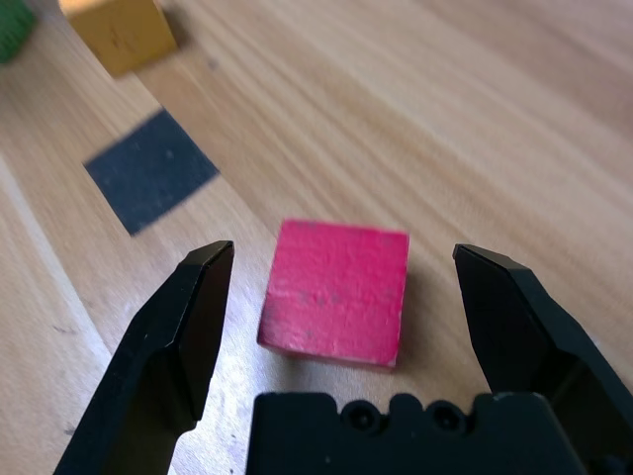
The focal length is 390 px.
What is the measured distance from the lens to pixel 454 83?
0.175 m

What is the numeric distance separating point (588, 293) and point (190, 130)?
0.178 metres

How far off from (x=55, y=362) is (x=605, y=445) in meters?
0.172

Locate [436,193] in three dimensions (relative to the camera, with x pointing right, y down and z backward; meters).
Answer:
(0.050, -0.017, -0.155)

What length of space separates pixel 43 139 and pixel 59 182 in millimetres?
32

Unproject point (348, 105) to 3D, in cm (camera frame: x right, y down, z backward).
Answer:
(1.7, -6.1, -17.9)

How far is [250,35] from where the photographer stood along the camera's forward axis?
8.15 inches

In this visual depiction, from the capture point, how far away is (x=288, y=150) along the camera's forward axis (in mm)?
174

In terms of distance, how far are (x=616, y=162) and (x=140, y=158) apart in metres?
0.201

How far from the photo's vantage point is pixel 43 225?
0.579 feet

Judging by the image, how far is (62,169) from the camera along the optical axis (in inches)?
7.40

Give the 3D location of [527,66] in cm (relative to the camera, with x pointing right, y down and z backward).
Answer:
(9.6, -7.6, -17.2)

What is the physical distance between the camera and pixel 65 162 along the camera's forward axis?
0.622 feet

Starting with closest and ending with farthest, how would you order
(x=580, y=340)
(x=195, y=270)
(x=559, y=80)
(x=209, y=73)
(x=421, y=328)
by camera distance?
(x=580, y=340)
(x=195, y=270)
(x=421, y=328)
(x=559, y=80)
(x=209, y=73)

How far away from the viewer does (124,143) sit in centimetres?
19.0

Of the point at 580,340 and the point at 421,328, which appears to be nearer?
the point at 580,340

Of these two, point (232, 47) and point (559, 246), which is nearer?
point (559, 246)

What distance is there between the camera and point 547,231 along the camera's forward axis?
0.142m

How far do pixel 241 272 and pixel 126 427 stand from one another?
0.092m

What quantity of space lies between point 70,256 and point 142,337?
0.113 m

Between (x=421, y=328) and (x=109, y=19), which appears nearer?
(x=421, y=328)

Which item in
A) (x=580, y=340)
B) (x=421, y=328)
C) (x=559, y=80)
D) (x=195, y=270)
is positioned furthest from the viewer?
(x=559, y=80)

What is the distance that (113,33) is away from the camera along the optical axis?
0.188 meters
